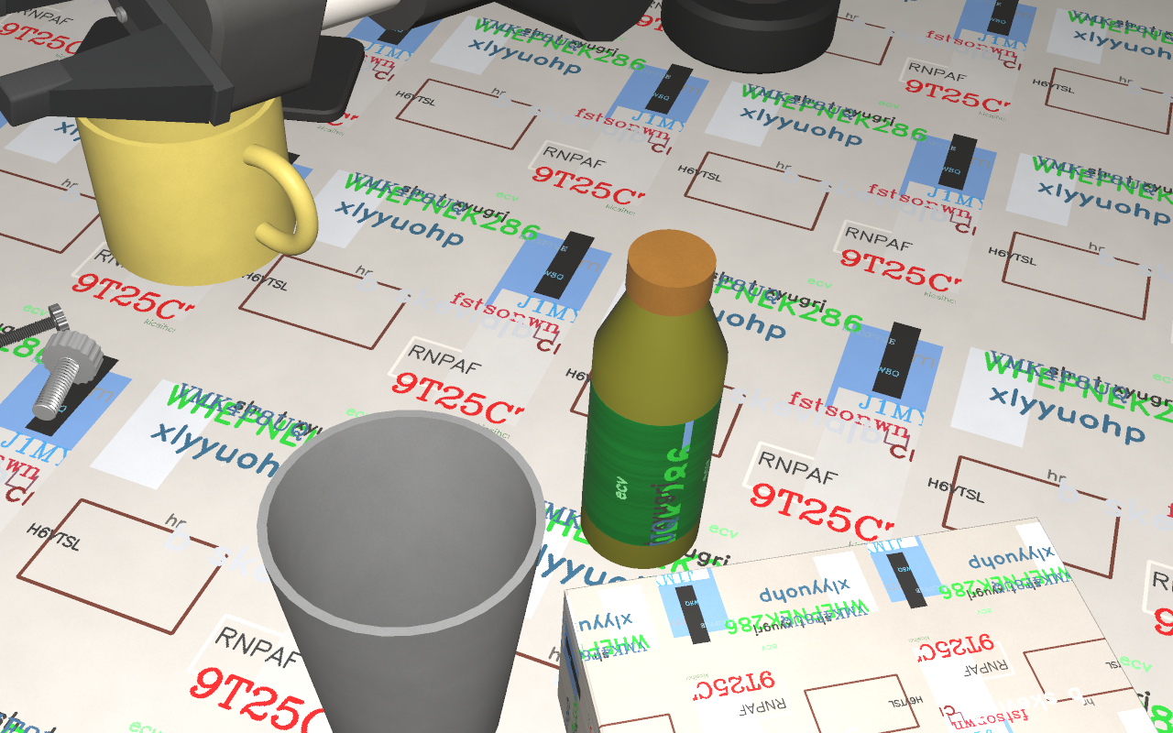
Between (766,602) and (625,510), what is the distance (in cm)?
8.3

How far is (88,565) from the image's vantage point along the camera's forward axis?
541mm

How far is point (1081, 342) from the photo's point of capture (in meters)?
0.659

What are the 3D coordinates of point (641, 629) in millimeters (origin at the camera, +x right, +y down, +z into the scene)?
(18, 86, 453)

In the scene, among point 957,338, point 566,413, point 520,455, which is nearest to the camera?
point 520,455

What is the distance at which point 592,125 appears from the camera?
76.1cm

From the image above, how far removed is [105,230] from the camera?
2.156 feet

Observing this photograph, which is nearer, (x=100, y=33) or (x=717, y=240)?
(x=717, y=240)

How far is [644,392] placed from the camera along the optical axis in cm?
48.3

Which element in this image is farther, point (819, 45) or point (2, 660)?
point (819, 45)

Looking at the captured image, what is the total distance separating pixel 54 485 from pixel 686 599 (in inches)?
10.77

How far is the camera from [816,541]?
56.7 centimetres

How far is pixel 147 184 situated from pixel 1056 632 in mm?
416

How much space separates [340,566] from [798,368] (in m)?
0.250

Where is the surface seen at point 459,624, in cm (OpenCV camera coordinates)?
(-3.6, 7.4, 39.9)

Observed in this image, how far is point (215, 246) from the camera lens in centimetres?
64.3

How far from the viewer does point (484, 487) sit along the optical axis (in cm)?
46.3
